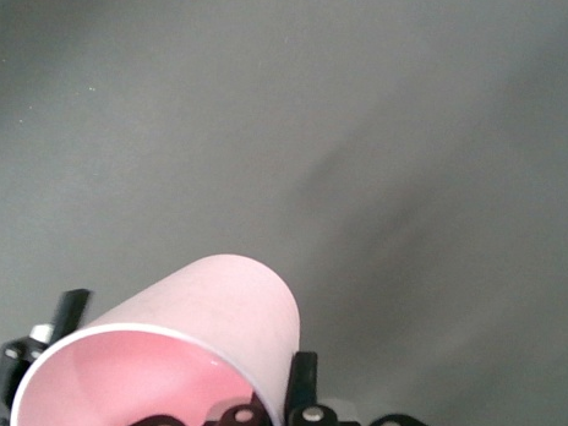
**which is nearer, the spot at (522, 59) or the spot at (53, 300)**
The spot at (522, 59).

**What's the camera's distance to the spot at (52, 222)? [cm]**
65.2 cm.

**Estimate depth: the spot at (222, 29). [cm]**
55.9 cm.

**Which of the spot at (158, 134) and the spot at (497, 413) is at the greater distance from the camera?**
The spot at (497, 413).

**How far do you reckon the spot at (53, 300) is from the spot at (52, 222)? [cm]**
12.1 cm.

